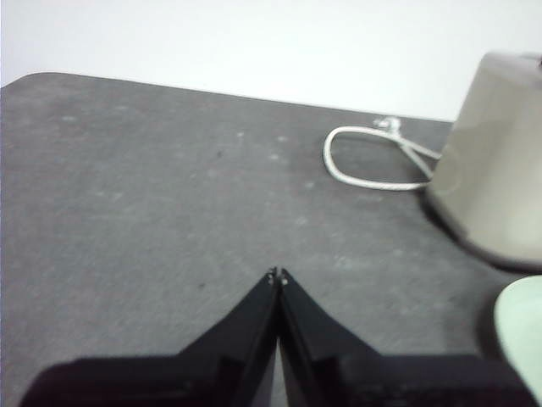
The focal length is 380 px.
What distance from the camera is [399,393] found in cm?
5.2

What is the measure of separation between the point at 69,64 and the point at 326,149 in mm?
498

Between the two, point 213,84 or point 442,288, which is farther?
point 213,84

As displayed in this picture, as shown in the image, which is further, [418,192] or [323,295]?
[418,192]

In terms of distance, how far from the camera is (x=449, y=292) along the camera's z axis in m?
0.346

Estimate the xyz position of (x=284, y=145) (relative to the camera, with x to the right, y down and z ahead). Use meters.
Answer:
(0.010, -0.088, 0.574)

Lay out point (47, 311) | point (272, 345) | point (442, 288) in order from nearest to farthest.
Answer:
point (272, 345)
point (47, 311)
point (442, 288)

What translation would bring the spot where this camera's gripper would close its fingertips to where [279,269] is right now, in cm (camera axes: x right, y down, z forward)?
(0.1, 3.0, 20.2)

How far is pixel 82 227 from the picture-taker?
0.343m

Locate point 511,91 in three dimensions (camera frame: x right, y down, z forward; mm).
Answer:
(203, -98, 335)

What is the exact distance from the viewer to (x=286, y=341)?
10.3 centimetres

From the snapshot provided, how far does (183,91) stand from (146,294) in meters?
0.519

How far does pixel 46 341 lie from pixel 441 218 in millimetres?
381

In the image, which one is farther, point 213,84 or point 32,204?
point 213,84

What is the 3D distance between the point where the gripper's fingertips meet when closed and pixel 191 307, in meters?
0.174

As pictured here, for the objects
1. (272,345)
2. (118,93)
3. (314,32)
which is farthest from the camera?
(314,32)

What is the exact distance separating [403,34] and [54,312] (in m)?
0.717

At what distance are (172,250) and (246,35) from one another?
1.653 ft

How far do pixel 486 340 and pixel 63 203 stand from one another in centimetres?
38.9

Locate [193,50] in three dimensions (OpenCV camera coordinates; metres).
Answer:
(-0.153, -0.280, 0.704)

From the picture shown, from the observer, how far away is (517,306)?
0.319 metres

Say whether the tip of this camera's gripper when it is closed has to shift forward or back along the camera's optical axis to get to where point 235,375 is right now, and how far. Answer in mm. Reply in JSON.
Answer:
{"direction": "back", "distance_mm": 66}

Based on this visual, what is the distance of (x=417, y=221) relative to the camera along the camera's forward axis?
0.442 m

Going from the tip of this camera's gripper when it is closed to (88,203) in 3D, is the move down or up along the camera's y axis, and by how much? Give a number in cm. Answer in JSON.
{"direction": "up", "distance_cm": 2.7}

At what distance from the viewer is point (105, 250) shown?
0.322 metres

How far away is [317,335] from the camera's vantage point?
8.6 cm

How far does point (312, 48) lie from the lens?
72.2 cm
